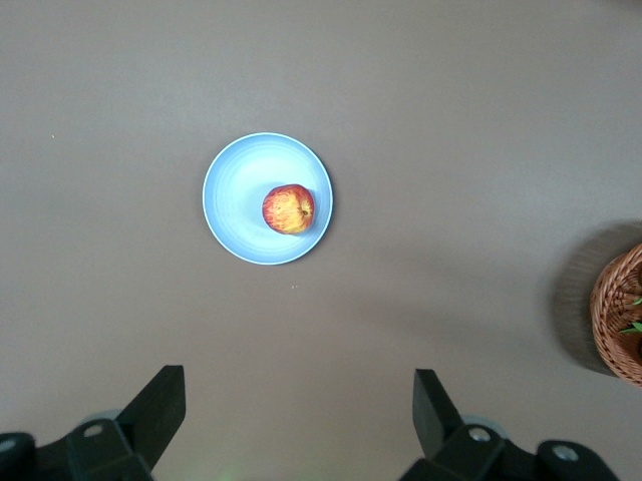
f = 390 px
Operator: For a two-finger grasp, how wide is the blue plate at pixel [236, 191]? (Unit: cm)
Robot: Just about 20.1 cm.
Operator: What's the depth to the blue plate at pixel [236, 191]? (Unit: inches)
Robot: The blue plate at pixel [236, 191] sits about 24.0 in away.
